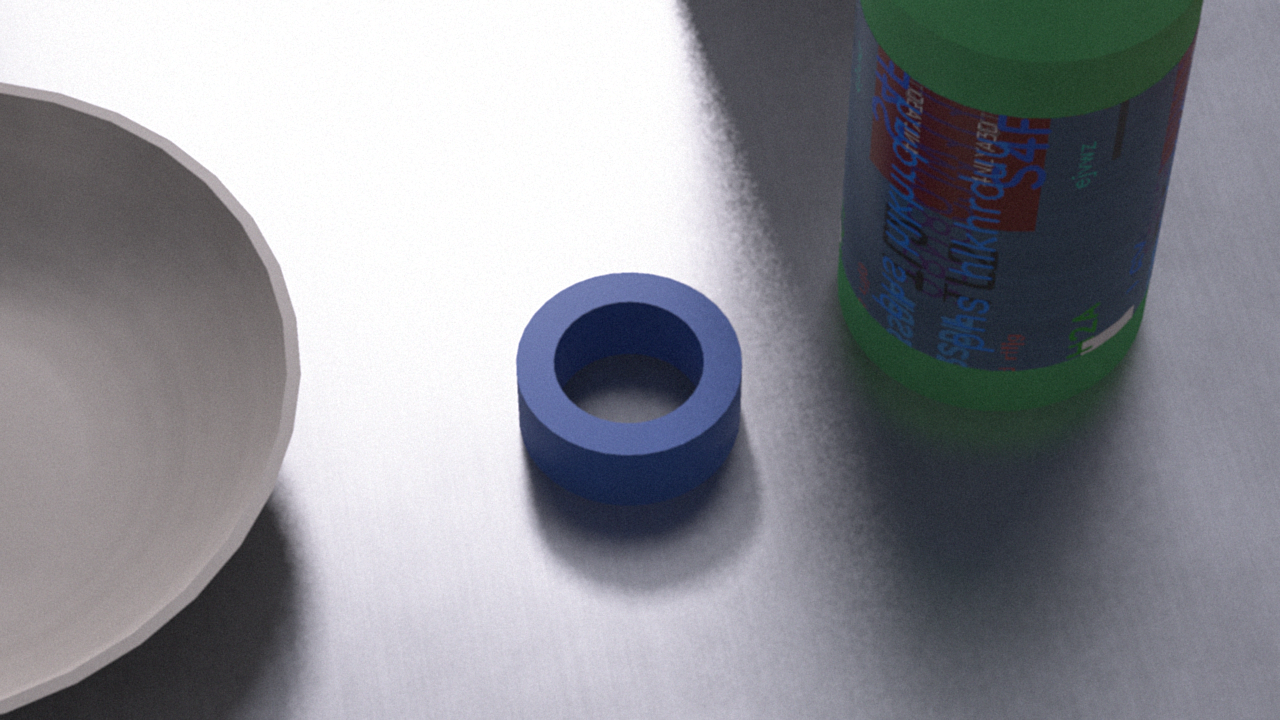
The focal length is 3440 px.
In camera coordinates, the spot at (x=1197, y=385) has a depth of 74.9 centimeters.
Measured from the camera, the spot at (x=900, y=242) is 71.3 centimeters away.
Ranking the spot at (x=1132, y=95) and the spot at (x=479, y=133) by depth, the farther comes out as the spot at (x=479, y=133).
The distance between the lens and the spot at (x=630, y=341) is 75.1 centimeters.
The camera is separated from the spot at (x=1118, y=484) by 73.4 centimeters.
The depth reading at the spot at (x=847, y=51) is 80.6 centimeters.
